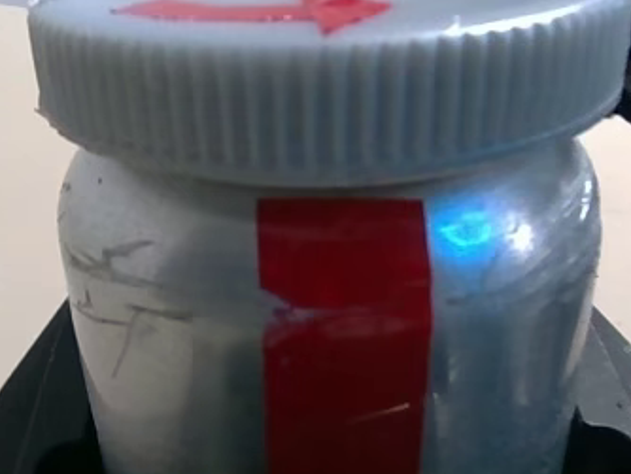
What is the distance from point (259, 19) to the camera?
0.06 metres

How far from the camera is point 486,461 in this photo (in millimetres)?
77

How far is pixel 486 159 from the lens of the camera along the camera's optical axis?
0.213 ft

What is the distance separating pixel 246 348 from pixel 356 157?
0.067ft

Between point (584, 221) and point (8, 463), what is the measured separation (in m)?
0.07

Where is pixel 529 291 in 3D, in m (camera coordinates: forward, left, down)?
(0.071, -0.020, 0.005)

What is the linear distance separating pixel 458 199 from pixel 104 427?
1.78 inches

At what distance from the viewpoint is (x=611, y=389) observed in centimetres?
8.7

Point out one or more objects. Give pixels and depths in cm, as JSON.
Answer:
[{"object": "closed cap", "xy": [329, 57], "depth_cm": 5.8}]

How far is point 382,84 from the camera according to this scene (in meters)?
0.06

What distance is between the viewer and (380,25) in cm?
6.1

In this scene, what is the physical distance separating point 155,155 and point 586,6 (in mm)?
39

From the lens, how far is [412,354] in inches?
2.73

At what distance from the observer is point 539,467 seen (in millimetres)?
82

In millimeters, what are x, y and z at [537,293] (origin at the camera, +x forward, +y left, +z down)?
(72, -21, 5)
